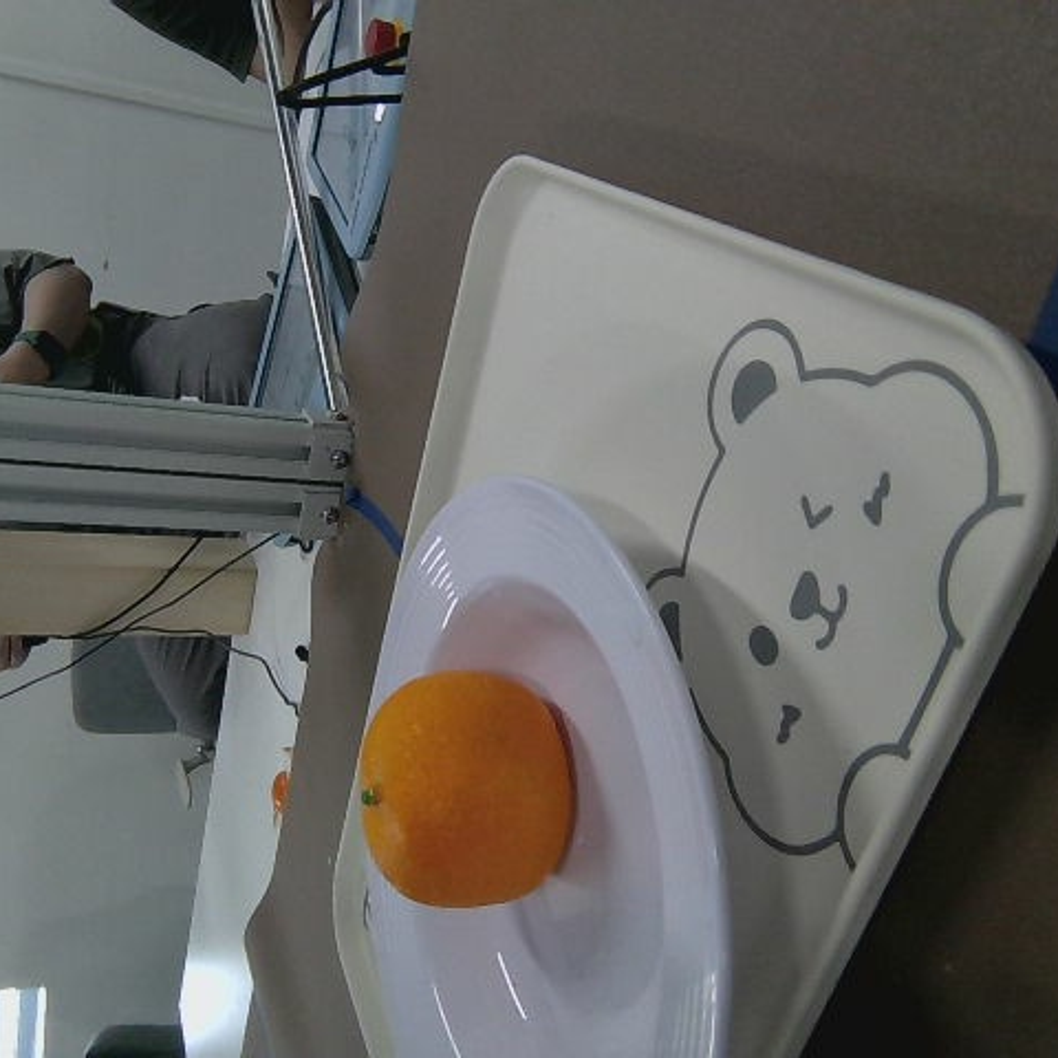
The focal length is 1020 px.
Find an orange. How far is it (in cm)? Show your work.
Location: (466, 759)
Endpoints: (453, 670), (479, 905)
Apparent size = sqrt((479 - 453)**2 + (905 - 670)**2) = 236 px
Real size ~ 7.1 cm
Distance = focal length * real size / apparent size = 1020 * 7.1 / 236 = 30.7 cm
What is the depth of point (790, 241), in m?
0.249
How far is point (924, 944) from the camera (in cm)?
20.3
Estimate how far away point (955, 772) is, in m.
0.198
